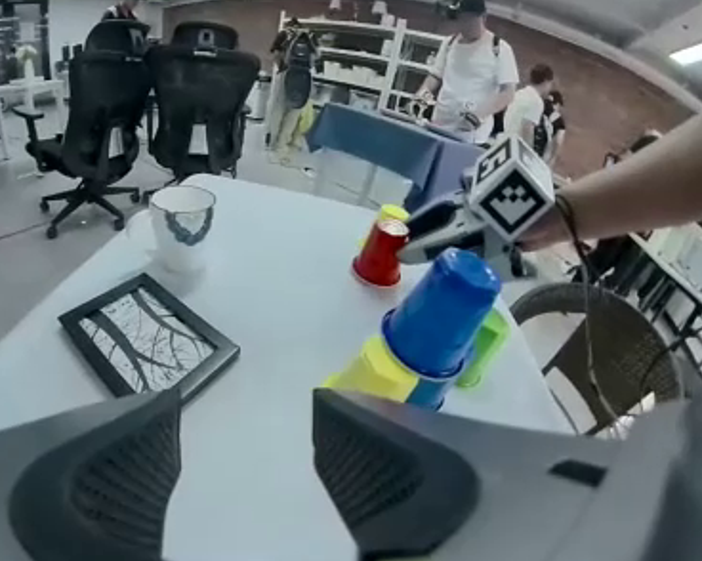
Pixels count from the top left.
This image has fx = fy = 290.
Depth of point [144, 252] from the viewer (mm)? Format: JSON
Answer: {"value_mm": 299}
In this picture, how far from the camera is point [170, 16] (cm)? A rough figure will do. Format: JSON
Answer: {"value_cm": 399}
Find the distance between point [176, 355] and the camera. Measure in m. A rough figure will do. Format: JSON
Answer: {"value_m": 0.22}
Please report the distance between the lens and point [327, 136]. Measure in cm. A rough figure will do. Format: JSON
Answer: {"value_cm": 161}
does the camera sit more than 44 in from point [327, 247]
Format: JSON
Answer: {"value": false}
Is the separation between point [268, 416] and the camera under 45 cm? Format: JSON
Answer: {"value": true}
